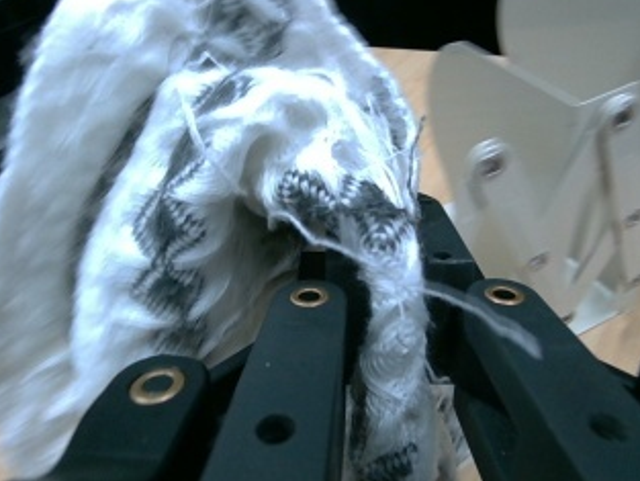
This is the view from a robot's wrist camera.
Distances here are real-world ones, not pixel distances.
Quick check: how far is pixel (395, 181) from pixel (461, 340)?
3.1 cm.

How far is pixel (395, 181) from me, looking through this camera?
7.7 cm.

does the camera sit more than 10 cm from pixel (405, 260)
No.

